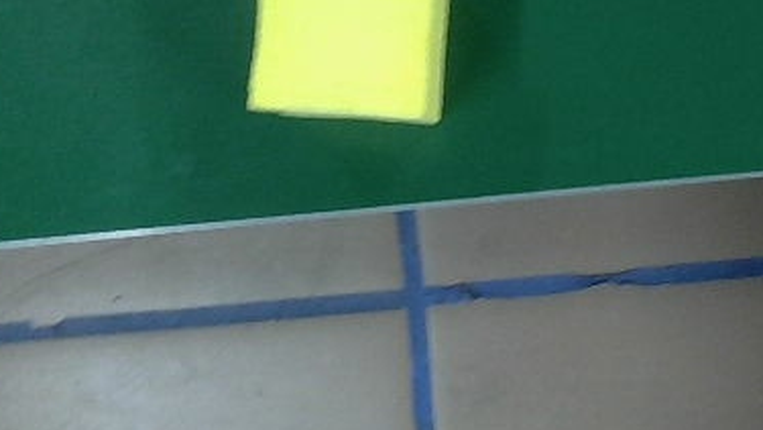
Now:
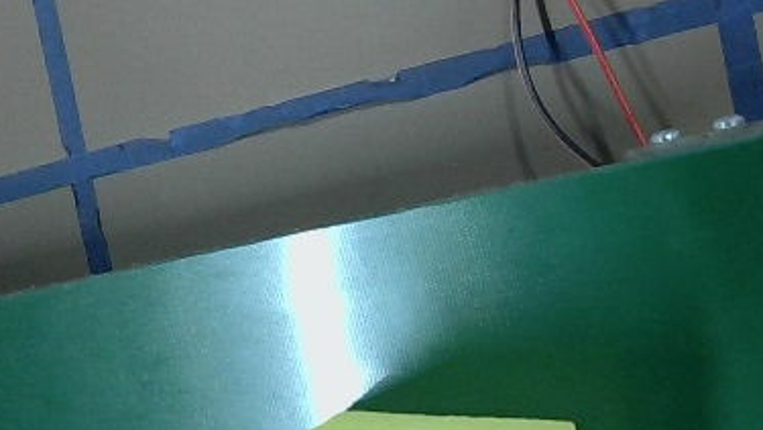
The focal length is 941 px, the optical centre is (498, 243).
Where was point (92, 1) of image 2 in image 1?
out of view
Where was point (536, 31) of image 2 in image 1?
out of view
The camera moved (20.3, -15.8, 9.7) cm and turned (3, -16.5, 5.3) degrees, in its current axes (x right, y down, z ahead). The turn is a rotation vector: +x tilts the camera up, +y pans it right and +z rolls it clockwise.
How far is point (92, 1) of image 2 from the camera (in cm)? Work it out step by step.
In image 1: out of view, so can't triangulate
Depth by eye ~ 33.5 cm
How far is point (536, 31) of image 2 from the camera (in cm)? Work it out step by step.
In image 1: out of view, so can't triangulate
Depth by eye ~ 28.7 cm
